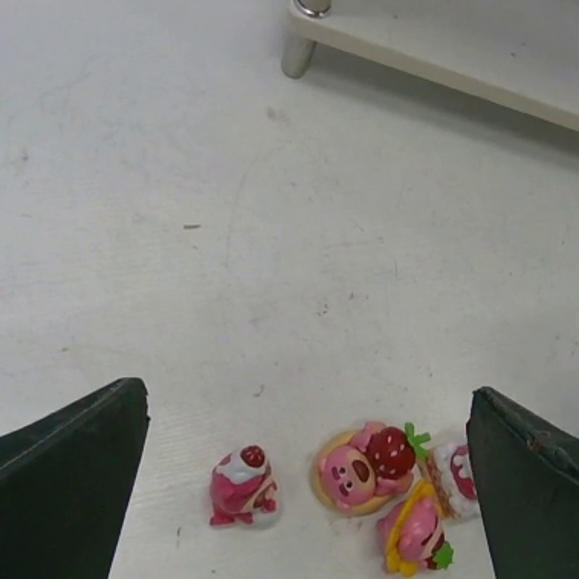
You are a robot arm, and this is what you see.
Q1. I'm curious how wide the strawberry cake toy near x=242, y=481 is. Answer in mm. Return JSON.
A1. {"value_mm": 36}

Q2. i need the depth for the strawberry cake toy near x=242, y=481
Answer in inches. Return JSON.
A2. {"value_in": 12.7}

